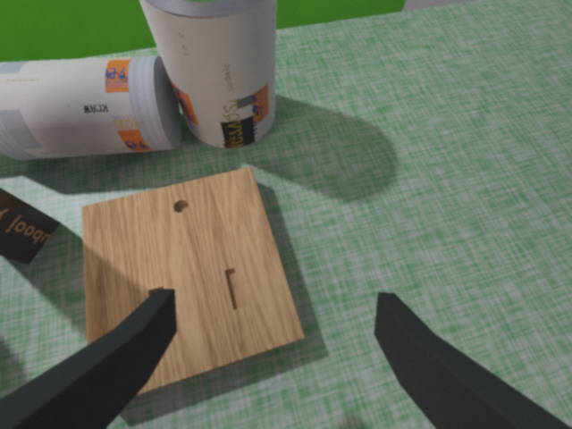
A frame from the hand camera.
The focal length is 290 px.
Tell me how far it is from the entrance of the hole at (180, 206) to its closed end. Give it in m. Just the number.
0.005
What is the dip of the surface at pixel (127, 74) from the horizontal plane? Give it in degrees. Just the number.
9
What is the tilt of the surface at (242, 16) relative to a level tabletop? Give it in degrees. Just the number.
89
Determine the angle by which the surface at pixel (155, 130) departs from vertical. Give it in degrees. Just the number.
15
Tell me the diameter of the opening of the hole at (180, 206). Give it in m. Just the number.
0.009
